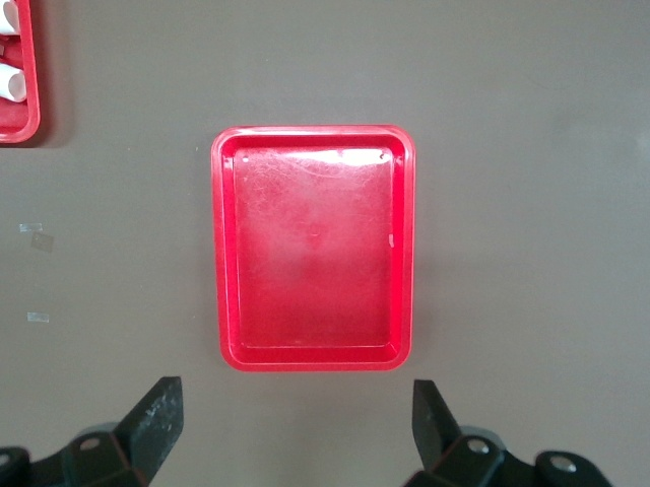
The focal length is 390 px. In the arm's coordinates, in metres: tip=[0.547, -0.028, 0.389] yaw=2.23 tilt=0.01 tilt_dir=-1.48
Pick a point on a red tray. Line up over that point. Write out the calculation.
Red tray: at (315, 200)
Spot straight below the gripper: (319, 256)
Gap right in the picture: about -0.005 m
Gap up in the picture: about 0.078 m
Picture right, in the arm's axes = (cos(yaw), sin(yaw)) = (cos(2.23), sin(2.23)) = (-0.612, 0.790)
Picture up, in the arm's axes = (-sin(yaw), cos(yaw)) = (-0.790, -0.612)
Move = gap right * picture right + gap up * picture up = -0.005 * (-0.612, 0.790) + 0.078 * (-0.790, -0.612) = (-0.059, -0.052) m
Goal = tip + move = (0.547, -0.028) + (-0.059, -0.052) = (0.488, -0.080) m
Length of the move = sqrt((-0.059)^2 + (-0.052)^2) = 0.079 m
Lined up to begin with (within 0.02 m)? 0.079 >= 0.02, so no
